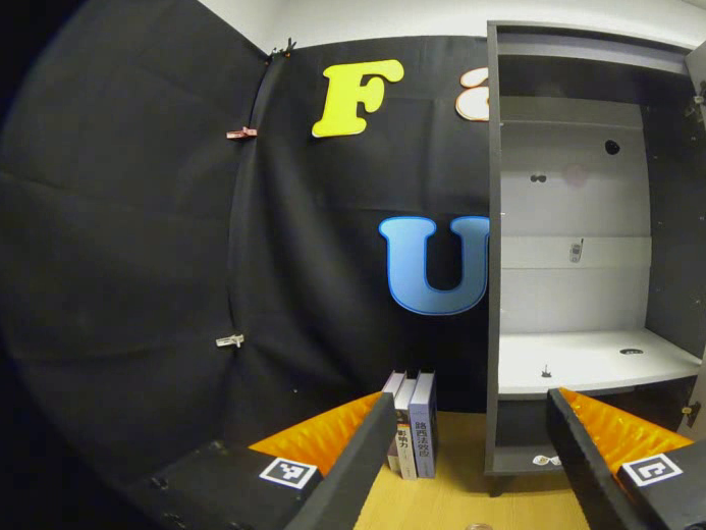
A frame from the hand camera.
nearest pick (the point at (277, 424), the point at (370, 362)) = The point at (370, 362)
larger camera distance the point at (454, 168) or the point at (654, 153) = The point at (454, 168)
the point at (560, 276) distance to camera = 580 mm
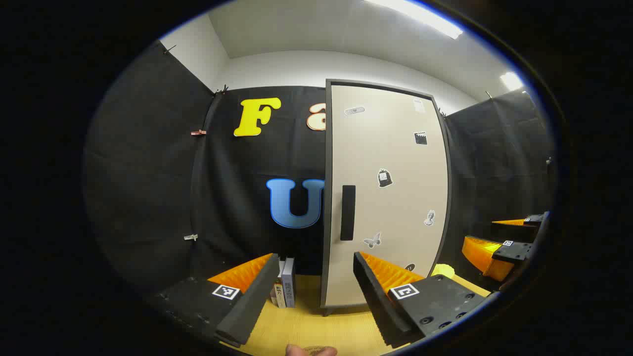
nearest pick (the point at (298, 276), the tall beige cabinet located at (390, 198)) = The tall beige cabinet located at (390, 198)
the point at (279, 204) distance to camera = 812 mm
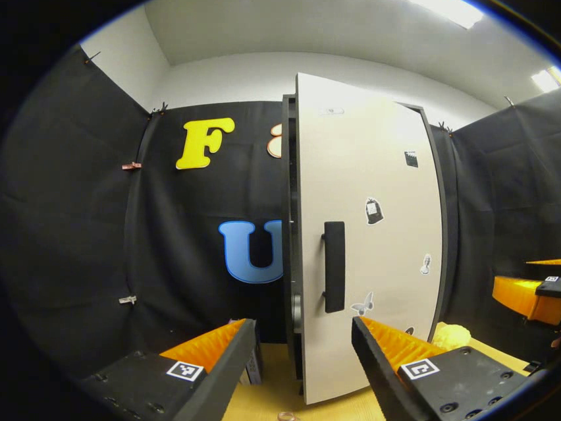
nearest pick (the point at (436, 187), the small box located at (253, 369)) = The point at (436, 187)
the point at (241, 121) distance to camera = 960 mm
